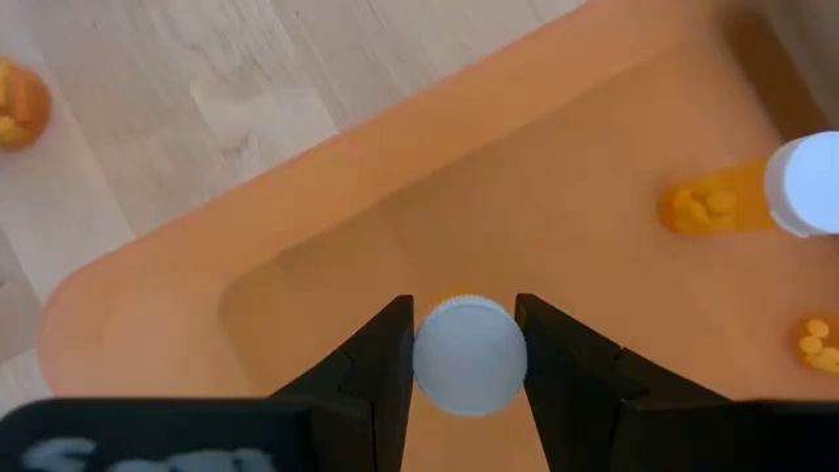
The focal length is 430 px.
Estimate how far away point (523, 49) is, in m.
0.173
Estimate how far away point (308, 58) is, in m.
0.175
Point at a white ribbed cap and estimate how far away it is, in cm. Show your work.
Pixel: (469, 349)
Opposite edges: (469, 295), (469, 414)
Size in pixels = 414 - 295 = 119 px
Physical size ≈ 2.7 cm
Depth = focal length * physical size / size in pixels = 430 * 2.7 / 119 = 9.8 cm
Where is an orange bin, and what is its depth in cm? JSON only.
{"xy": [485, 194], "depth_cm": 17.0}
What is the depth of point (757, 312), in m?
0.166
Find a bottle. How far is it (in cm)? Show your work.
Pixel: (24, 96)
Opposite edges: (24, 68), (24, 146)
Size in pixels = 146 - 68 = 78 px
Physical size ≈ 3.1 cm
Depth = focal length * physical size / size in pixels = 430 * 3.1 / 78 = 17.1 cm
